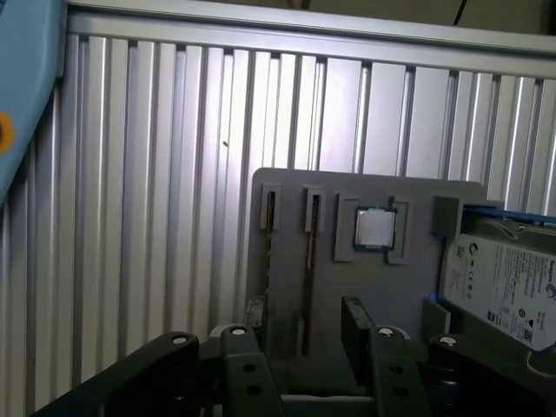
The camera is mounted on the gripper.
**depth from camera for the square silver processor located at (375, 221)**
28.9 centimetres

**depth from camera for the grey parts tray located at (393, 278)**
30.5 centimetres

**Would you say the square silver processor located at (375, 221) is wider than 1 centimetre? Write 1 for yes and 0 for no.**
1

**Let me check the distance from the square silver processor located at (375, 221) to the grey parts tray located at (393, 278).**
5.7 centimetres

